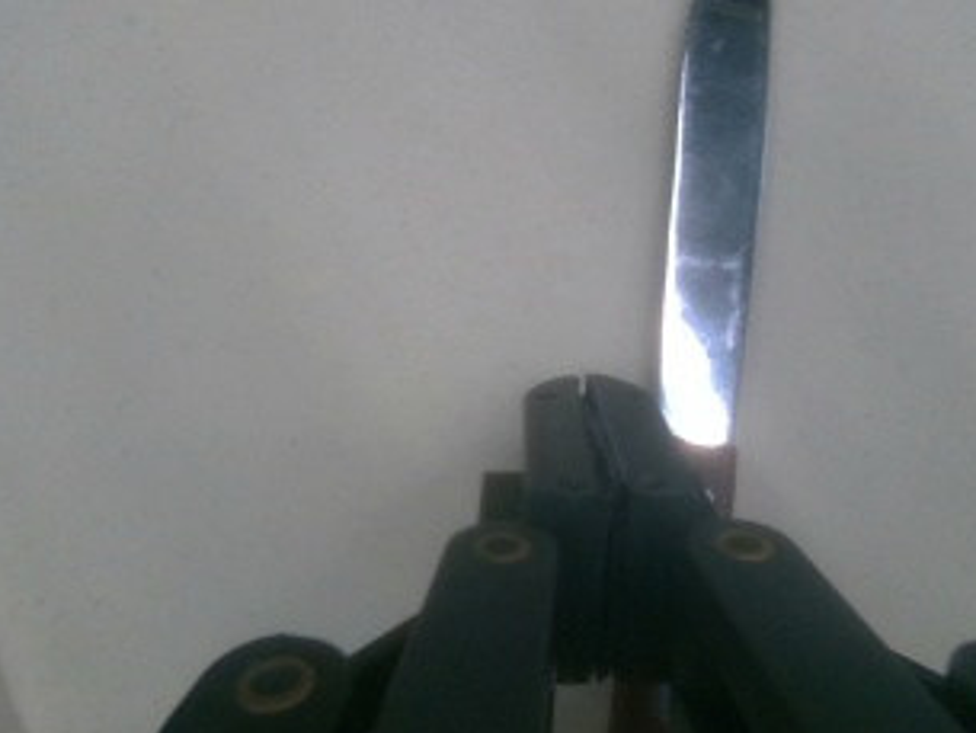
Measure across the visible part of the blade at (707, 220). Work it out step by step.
True size ≈ 1.4 cm
Endpoints: (673, 218), (752, 224)
Size in pixels = √((752 − 673)² + (224 − 218)²) = 79 px
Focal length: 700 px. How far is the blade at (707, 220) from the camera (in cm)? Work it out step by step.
Depth = focal length × true size ÷ size in pixels = 700 × 1.4 ÷ 79 = 12.4 cm
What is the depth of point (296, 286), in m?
0.124
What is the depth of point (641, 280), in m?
0.123
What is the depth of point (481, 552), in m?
0.069
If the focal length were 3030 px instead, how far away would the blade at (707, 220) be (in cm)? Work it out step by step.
Depth = focal length × true size ÷ size in pixels = 3030 × 1.4 ÷ 79 = 53.7 cm
